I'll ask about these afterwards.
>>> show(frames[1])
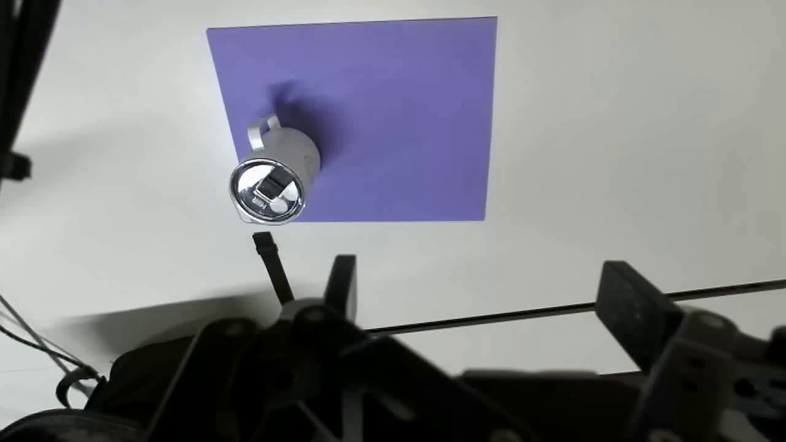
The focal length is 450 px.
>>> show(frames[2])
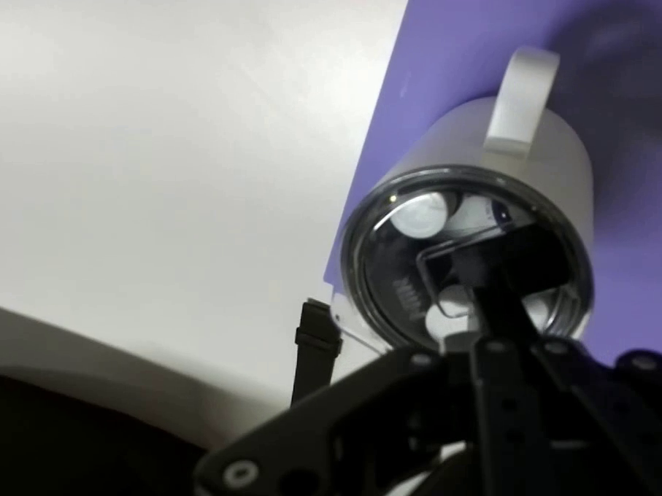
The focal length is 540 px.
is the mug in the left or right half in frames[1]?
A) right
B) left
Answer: B
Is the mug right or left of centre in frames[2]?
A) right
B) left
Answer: A
